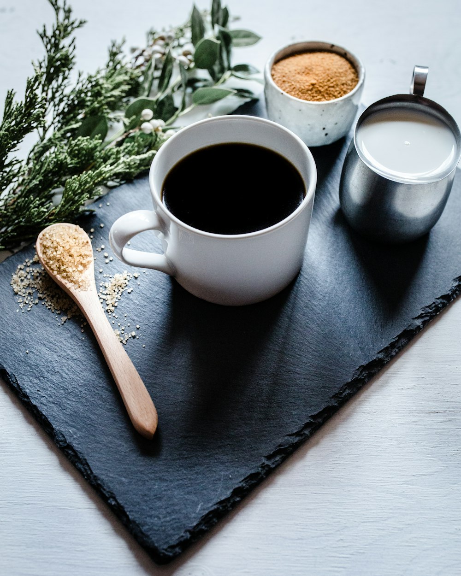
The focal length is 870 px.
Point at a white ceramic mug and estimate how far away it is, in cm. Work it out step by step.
Location: (221, 251)
Opposite edges: (178, 281), (290, 132)
Size in pixels = √((290 - 178)² + (281 - 132)²) = 186 px
Actual size ≈ 9.6 cm
Depth = focal length × actual size / size in pixels = 870 × 9.6 / 186 = 44.9 cm
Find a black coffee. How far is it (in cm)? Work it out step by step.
Location: (232, 189)
Opposite edges: (162, 191), (304, 186)
Size in pixels = √((304 - 162)² + (191 - 186)²) = 142 px
Actual size ≈ 7.6 cm
Depth = focal length × actual size / size in pixels = 870 × 7.6 / 142 = 46.6 cm
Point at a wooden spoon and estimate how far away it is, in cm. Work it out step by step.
Location: (103, 334)
Opposite edges: (50, 227), (153, 432)
Size in pixels = √((153 - 50)² + (432 - 227)²) = 229 px
Actual size ≈ 11.9 cm
Depth = focal length × actual size / size in pixels = 870 × 11.9 / 229 = 45.2 cm
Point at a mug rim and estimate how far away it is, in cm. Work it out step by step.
Location: (233, 119)
Opposite edges: (149, 179), (316, 173)
Size in pixels = √((316 - 149)² + (179 - 173)²) = 167 px
Actual size ≈ 8.4 cm
Depth = focal length × actual size / size in pixels = 870 × 8.4 / 167 = 43.8 cm
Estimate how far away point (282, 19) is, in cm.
61.7
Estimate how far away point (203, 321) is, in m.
0.465
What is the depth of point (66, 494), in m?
0.427
